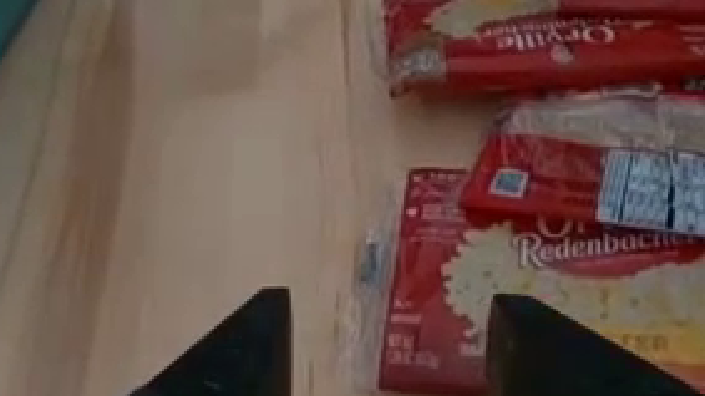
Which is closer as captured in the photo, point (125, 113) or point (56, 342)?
point (56, 342)

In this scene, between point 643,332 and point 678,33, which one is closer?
point 643,332

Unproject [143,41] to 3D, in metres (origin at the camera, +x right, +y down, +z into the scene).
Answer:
(-0.119, -0.089, 0.451)

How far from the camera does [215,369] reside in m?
0.079

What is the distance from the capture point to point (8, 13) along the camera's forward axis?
17.93 inches

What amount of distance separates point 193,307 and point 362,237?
0.249ft

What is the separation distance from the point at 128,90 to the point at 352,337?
0.198m

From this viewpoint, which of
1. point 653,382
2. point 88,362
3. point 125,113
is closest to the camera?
point 653,382

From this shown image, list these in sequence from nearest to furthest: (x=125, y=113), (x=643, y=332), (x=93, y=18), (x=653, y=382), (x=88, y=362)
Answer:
(x=653, y=382) → (x=643, y=332) → (x=88, y=362) → (x=125, y=113) → (x=93, y=18)

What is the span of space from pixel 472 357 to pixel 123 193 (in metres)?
0.187

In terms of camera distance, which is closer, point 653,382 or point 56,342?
point 653,382

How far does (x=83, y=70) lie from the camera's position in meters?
0.442

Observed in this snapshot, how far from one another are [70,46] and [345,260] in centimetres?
23.1

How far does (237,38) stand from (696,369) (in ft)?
0.939

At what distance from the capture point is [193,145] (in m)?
0.391

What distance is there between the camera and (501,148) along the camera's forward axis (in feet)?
1.076

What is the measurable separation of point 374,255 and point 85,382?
0.126 meters

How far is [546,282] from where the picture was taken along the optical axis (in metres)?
0.297

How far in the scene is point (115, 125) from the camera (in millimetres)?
408

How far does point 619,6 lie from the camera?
1.209 ft

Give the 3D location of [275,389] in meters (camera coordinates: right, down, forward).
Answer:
(-0.009, 0.021, 0.088)

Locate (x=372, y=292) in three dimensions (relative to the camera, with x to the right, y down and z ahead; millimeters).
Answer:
(8, 38, 324)

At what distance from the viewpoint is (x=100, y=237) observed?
361 mm
